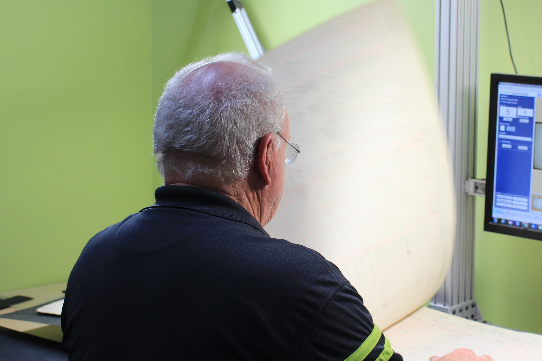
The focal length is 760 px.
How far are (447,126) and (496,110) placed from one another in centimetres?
13

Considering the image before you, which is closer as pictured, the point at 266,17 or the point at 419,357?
the point at 419,357

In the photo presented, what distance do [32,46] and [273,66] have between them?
1.26 meters

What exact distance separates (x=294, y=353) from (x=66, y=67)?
169 centimetres

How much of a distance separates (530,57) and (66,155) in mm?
1414

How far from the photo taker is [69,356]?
1.09 metres

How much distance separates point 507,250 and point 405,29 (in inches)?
30.4

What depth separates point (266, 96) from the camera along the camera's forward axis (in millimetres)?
1031

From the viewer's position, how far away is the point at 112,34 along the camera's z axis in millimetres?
2467

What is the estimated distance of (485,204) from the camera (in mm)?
1658

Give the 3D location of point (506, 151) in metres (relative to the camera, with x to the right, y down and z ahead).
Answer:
(0.51, -0.06, 1.60)

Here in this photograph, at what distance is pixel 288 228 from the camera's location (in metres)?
1.24

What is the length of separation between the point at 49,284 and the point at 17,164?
0.39 meters

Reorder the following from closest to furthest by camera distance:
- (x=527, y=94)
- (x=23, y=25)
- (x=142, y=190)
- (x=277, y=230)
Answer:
(x=277, y=230) < (x=527, y=94) < (x=23, y=25) < (x=142, y=190)

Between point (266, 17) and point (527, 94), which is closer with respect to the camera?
point (527, 94)

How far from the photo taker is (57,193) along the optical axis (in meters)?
2.38

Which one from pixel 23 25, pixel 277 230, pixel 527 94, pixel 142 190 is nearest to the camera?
pixel 277 230

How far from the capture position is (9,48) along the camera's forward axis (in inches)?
86.6

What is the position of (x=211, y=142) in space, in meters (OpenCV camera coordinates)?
(-0.08, -0.05, 0.99)

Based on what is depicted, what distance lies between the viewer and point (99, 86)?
96.7 inches

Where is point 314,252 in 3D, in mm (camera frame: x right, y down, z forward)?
(55, 91, 960)

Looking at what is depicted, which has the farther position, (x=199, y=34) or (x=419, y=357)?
(x=199, y=34)

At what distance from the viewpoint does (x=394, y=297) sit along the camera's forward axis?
4.45ft
